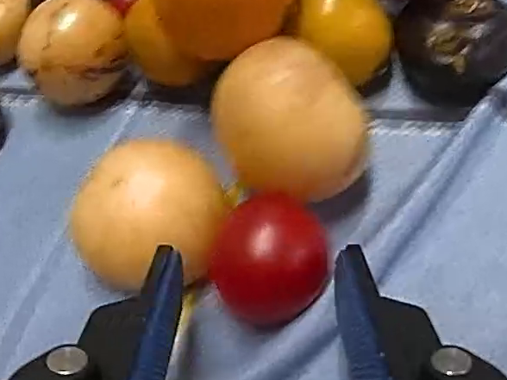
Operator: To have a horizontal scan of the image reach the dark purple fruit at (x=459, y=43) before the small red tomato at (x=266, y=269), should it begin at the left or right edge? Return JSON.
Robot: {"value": "right"}
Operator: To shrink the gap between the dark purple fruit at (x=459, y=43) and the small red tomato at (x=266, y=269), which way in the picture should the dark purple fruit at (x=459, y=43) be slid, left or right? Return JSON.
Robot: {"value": "left"}
